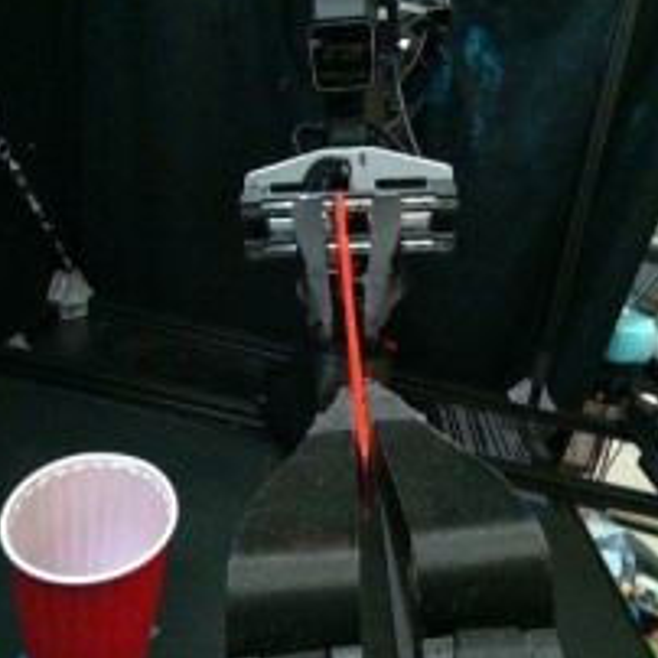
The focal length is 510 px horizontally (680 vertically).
Of the two, point (526, 395) and point (643, 11), the farther is point (526, 395).
In the real scene, point (500, 53) and point (643, 11) are separated by 20 centimeters, point to point.
Point (500, 53) appears at a camera distance of 73 centimeters.
The image puts point (40, 535) at a depth of 33 centimeters.
